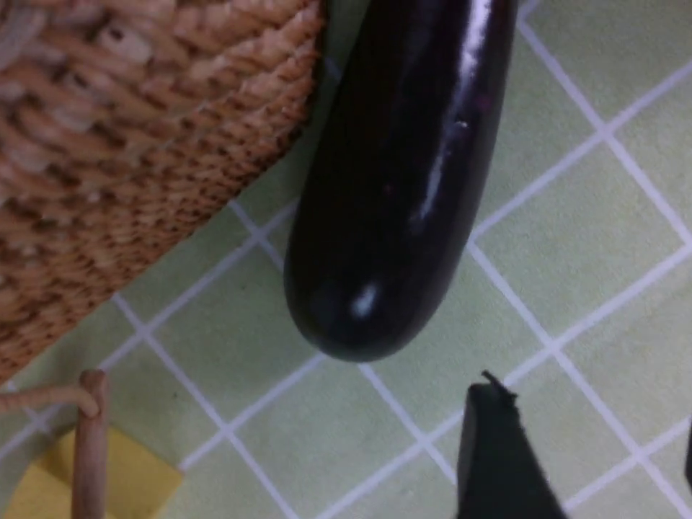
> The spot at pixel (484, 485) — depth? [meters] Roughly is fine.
0.09 m
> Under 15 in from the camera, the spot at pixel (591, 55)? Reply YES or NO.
YES
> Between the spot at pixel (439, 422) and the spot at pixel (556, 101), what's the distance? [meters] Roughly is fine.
0.10 m
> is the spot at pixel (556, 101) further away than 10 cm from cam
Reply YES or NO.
YES
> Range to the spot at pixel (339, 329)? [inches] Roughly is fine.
6 in
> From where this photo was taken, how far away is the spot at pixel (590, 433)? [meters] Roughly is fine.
0.18 m
